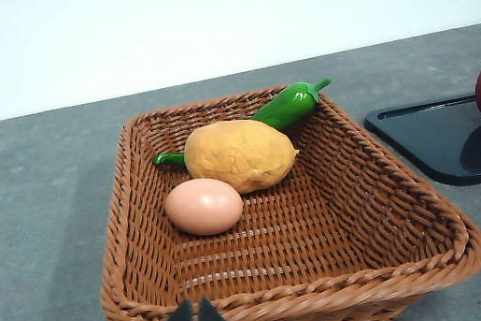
**Could a parallel gripper set to 11 centimetres close around the egg? Reply YES or NO.**
YES

**Next, the distance between the yellow-orange lumpy fruit at (240, 153) and the green pepper at (288, 105). Measure in cm.**
8.5 centimetres

**How far does the egg lie from the point of view of this shot in cm?**
31.0 centimetres

